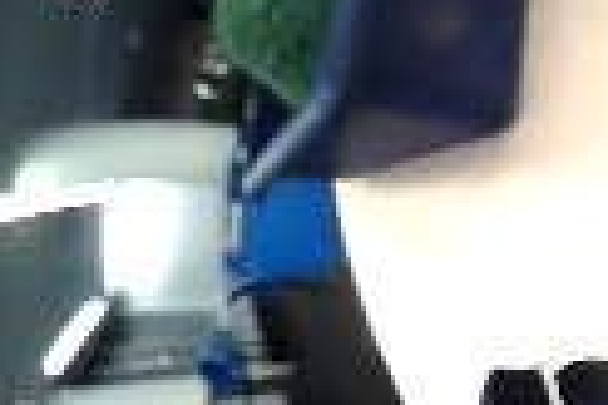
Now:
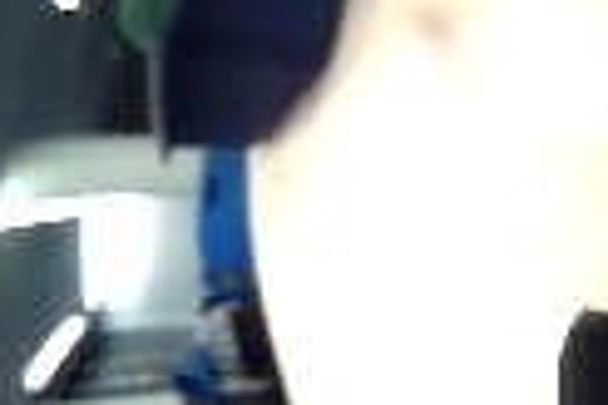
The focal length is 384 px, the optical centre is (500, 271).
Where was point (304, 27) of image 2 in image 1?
[495, 82]
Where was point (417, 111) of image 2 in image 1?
out of view
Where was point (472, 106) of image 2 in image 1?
out of view
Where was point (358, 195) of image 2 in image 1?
[589, 299]
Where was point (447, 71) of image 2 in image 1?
out of view
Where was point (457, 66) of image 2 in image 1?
out of view
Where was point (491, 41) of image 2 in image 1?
out of view
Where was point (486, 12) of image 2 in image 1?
out of view
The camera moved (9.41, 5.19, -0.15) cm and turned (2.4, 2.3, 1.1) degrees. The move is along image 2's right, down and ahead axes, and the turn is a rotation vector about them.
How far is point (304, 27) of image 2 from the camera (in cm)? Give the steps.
Same point in image 1: (495, 82)
Lens distortion: too large to triangulate
Depth ~ 16.8 cm
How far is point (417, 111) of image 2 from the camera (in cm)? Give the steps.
Same point in image 1: out of view, so can't triangulate
Depth ~ 13.0 cm
